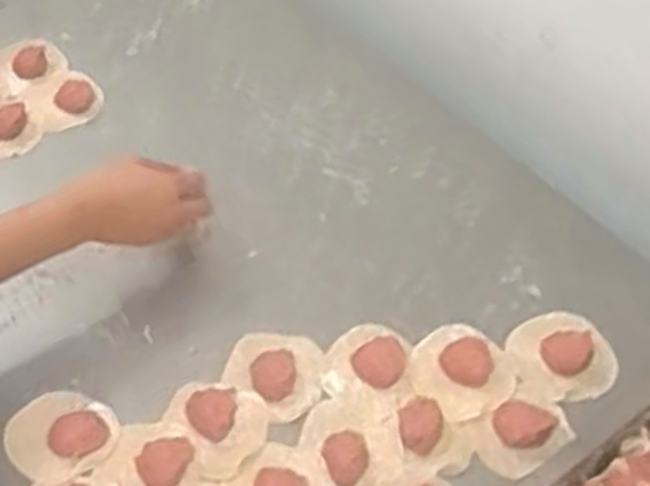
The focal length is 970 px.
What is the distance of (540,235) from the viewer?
91.1cm

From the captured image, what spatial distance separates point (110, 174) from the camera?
0.739 metres

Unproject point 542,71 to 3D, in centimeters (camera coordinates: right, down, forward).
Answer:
(20.9, -16.9, 98.7)

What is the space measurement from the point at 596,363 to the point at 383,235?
205mm

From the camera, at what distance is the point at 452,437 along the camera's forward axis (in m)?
0.764

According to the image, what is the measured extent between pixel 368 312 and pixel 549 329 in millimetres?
148

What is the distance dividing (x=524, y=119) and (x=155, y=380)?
1.531 feet

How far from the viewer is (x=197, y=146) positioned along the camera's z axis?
0.947 meters

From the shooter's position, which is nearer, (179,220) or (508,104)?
(179,220)

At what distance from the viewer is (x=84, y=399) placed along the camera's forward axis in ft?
2.437

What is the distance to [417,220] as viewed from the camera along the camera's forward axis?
35.61 inches

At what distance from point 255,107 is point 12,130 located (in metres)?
0.247

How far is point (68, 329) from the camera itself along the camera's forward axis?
2.604ft

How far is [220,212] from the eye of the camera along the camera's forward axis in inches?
34.87

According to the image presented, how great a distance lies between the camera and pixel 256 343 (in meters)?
0.797

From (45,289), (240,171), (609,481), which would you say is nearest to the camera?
(609,481)

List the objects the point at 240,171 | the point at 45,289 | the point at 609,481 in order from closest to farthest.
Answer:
the point at 609,481, the point at 45,289, the point at 240,171

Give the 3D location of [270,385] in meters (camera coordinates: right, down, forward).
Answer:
(-0.045, 0.112, 0.773)

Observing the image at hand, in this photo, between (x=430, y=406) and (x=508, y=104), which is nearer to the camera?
(x=430, y=406)

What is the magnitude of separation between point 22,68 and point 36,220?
34.7 cm

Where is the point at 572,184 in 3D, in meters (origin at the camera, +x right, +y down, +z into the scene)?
(0.228, -0.056, 0.956)

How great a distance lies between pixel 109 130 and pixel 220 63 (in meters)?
0.155

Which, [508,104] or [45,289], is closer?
[45,289]
